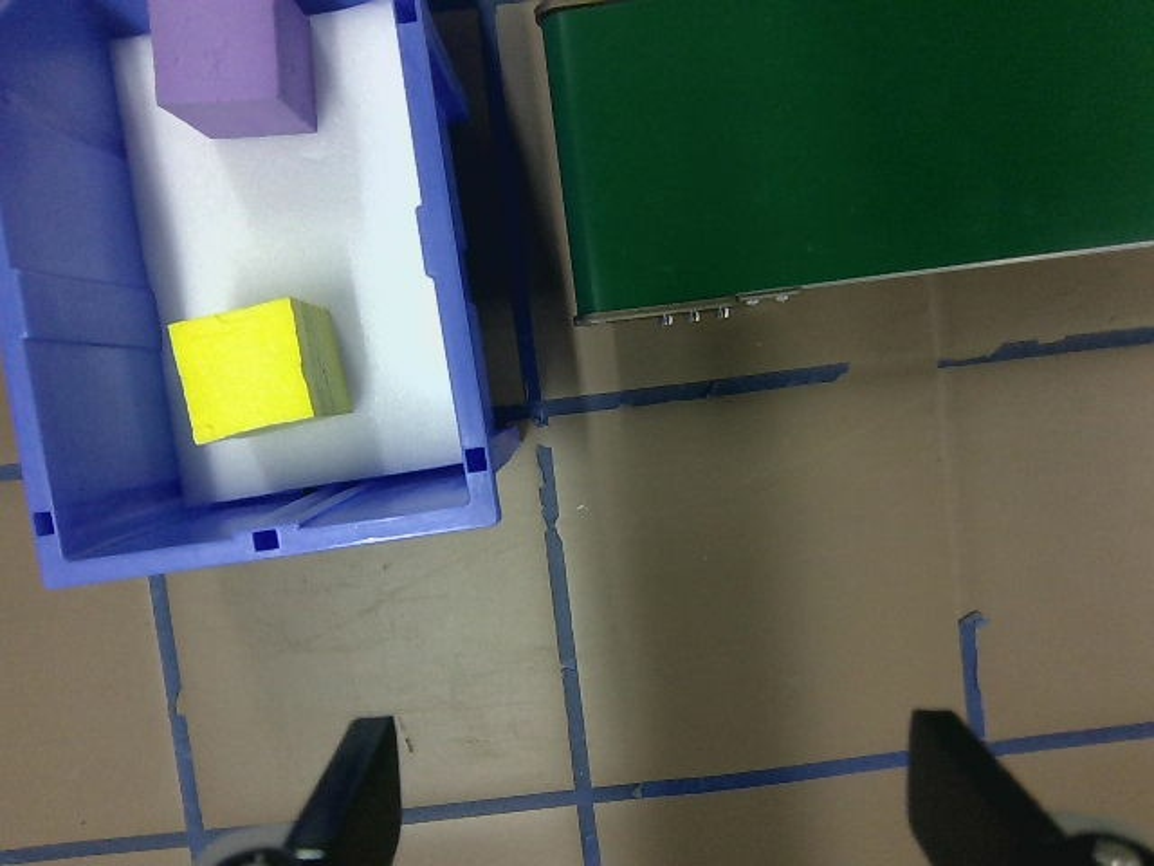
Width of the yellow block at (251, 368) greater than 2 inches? Yes.
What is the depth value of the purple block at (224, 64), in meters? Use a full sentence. Measured from the camera, the purple block at (224, 64) is 0.398 meters away.
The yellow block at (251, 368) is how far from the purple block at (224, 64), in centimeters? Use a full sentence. The straight-line distance between the purple block at (224, 64) and the yellow block at (251, 368) is 14.6 centimeters.
